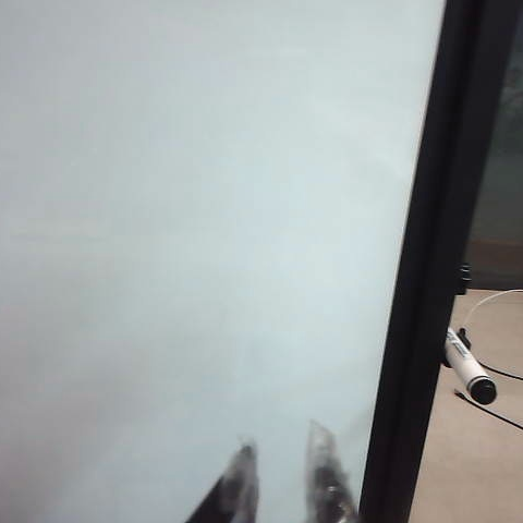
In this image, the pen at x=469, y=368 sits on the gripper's right.
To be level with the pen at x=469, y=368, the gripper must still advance 15.6cm.
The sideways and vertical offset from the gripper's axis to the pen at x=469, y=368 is 8.8cm to the right and 12.7cm down.
